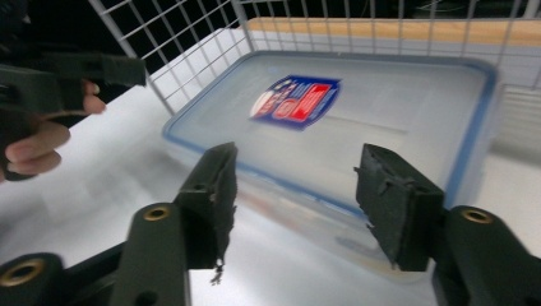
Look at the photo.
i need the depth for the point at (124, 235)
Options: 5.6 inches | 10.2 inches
10.2 inches
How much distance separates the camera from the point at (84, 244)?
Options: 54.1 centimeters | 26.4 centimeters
26.4 centimeters
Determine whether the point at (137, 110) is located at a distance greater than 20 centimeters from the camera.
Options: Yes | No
Yes
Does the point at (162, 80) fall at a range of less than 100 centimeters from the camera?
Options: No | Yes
Yes
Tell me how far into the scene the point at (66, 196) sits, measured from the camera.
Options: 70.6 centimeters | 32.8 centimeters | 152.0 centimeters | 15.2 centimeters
32.8 centimeters
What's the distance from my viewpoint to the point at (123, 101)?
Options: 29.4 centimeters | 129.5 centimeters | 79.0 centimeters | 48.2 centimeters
48.2 centimeters
